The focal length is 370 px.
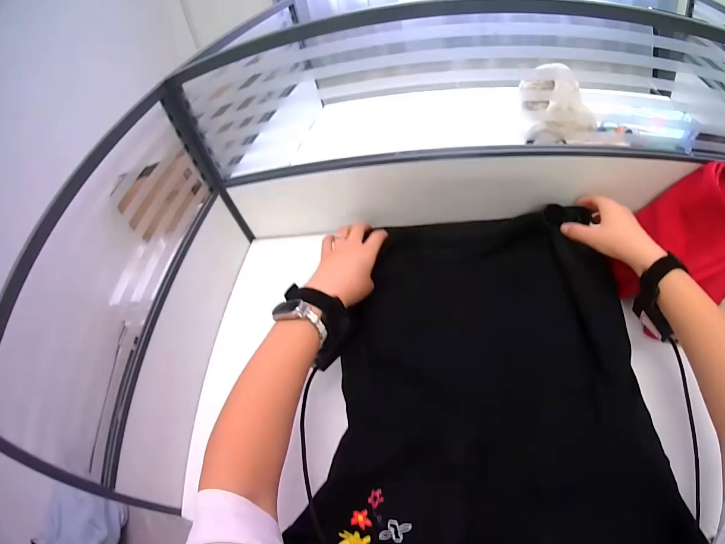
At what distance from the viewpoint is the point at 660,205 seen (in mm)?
401

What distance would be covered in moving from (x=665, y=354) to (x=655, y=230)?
0.714ft

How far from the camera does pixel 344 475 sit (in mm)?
372

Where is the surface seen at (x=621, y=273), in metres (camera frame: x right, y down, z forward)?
(0.341, 0.001, 0.398)

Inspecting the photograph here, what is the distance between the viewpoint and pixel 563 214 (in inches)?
17.66

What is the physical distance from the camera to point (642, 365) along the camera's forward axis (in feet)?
1.068

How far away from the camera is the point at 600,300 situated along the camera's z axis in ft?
1.247

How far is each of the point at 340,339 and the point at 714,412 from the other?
411 millimetres

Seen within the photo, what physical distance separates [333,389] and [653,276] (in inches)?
15.64

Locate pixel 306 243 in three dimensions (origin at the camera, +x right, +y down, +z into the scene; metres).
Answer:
(-0.103, -0.051, 0.666)

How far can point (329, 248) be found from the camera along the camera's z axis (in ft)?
1.635

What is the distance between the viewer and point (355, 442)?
38.8 centimetres

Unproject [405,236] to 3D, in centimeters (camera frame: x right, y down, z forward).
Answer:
(6.2, -5.2, 53.2)

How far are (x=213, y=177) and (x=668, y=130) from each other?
0.831 m

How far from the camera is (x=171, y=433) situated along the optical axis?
45.3 centimetres

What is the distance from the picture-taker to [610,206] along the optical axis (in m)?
0.373
